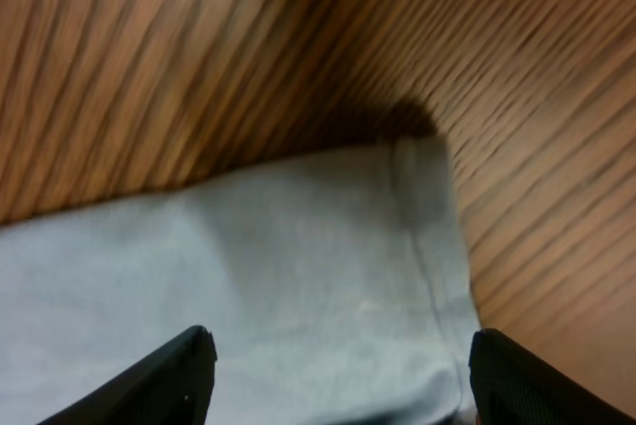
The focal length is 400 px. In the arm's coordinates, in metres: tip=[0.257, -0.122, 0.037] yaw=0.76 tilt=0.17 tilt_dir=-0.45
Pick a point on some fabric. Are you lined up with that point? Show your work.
Fabric: at (300, 255)
Going straight down, the gripper lands at: (333, 232)
Gap right in the image ≈ -0.012 m
Gap up in the image ≈ -0.009 m
Image right, in the arm's axes = (cos(yaw), sin(yaw)) = (cos(0.76), sin(0.76)) = (0.725, 0.689)
Image up, in the arm's axes = (-sin(yaw), cos(yaw)) = (-0.689, 0.725)
Move = gap right × image right + gap up × image up = -0.012 × (0.725, 0.689) + (-0.009) × (-0.689, 0.725) = (-0.002, -0.015) m
Target = tip + move = (0.257, -0.122) + (-0.002, -0.015) = (0.255, -0.137) m
Distance to move = √((-0.002)² + (-0.015)²) = 0.015 m
Lined up (within 0.02 m)? 0.015 < 0.02, so yes
